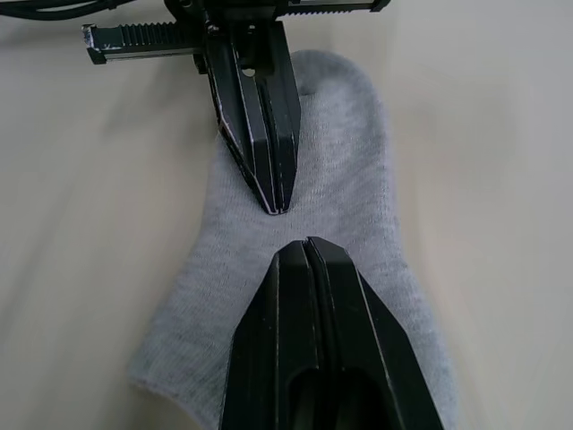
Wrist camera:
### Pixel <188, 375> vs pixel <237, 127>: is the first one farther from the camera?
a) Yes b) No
b)

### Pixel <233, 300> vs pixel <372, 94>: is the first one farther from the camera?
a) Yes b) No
b)

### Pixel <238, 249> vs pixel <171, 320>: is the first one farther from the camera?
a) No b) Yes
b)

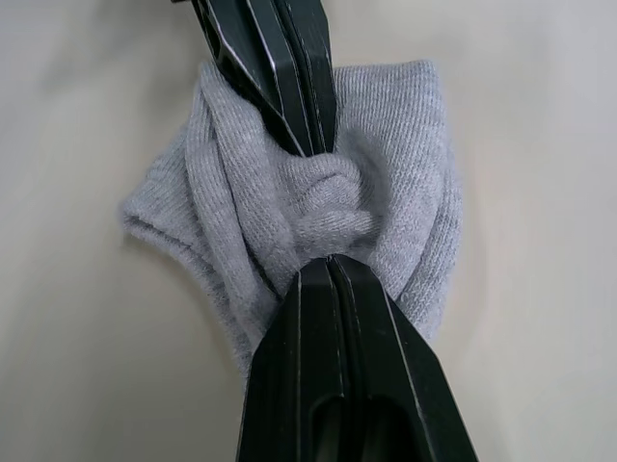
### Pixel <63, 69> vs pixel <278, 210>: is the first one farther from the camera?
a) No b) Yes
b)

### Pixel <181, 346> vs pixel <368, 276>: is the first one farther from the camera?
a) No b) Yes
b)

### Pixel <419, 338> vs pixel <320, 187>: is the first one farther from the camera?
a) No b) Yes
a)

